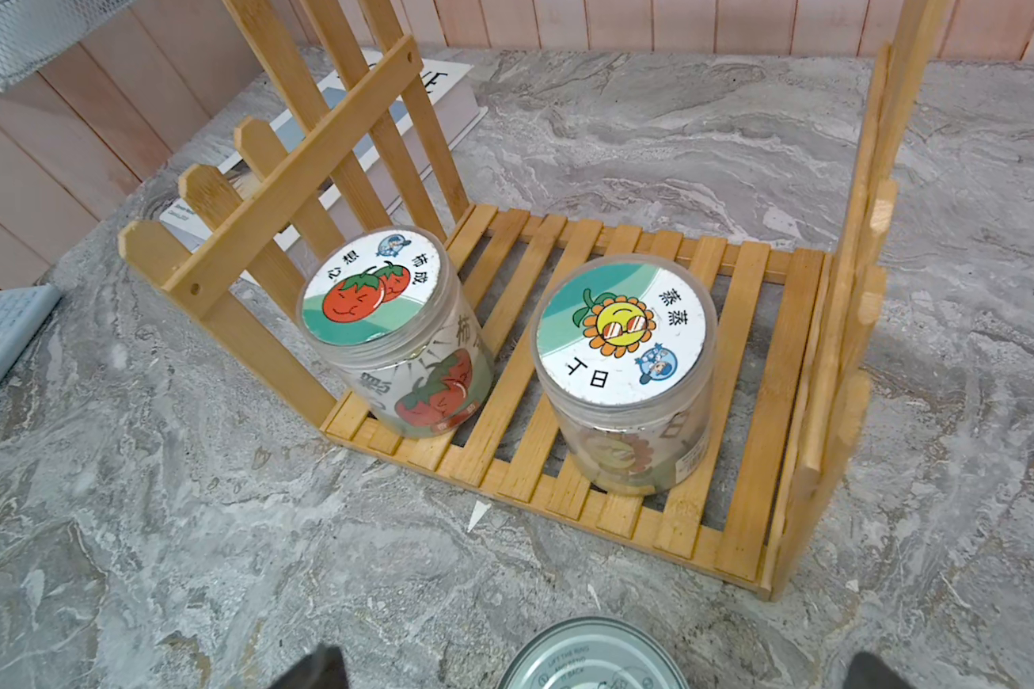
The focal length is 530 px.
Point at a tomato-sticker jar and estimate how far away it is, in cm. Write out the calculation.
Pixel: (388, 318)
Edges: (336, 367), (466, 302)
Size in pixels = √((466 - 336)² + (367 - 302)²) = 145 px
Real size ≈ 7.2 cm
Depth = focal length · real size / size in pixels = 530 · 7.2 / 145 = 26.3 cm
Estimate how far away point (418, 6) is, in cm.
67.7
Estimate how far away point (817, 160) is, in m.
0.430
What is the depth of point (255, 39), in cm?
25.1
